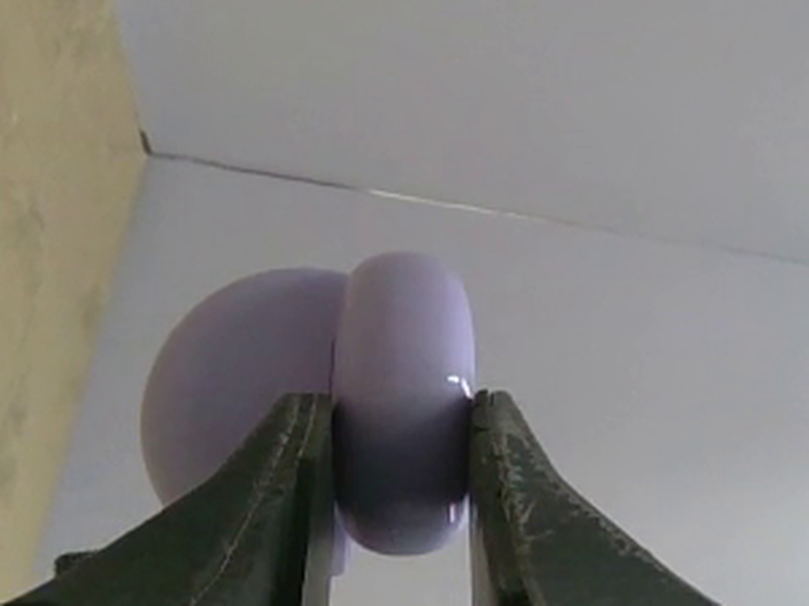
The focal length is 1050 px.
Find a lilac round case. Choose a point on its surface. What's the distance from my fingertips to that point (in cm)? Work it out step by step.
Where the fingertips would meet: pixel (397, 412), depth: about 14.8 cm
Lilac round case: pixel (403, 340), depth: about 14.3 cm
Forward = object depth - fingertip depth = 14.3 - 14.8 = -0.5 cm
Right of the fingertips: about 0.1 cm
Down from the fingertips: about -1.0 cm
Distance = sqrt(forward^2 + right^2 + down^2) = sqrt((-0.5)^2 + 0.1^2 + (-1.0)^2) = 1.1 cm
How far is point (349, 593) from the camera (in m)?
0.760
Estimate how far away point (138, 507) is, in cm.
76.3
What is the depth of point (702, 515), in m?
0.845
